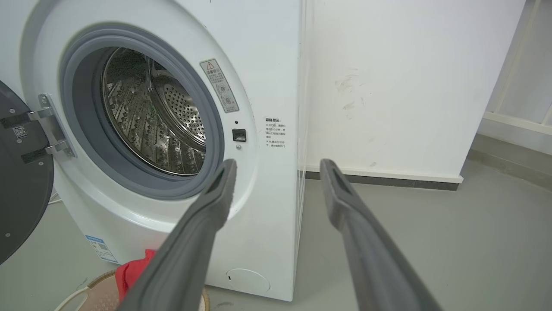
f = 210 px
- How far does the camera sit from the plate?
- No plate in view, so I can't say.
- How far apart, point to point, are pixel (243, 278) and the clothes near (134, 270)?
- 25.8 centimetres
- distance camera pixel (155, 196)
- 47.1 centimetres
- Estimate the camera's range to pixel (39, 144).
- 40.3 centimetres
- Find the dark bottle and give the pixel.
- I don't see a dark bottle.
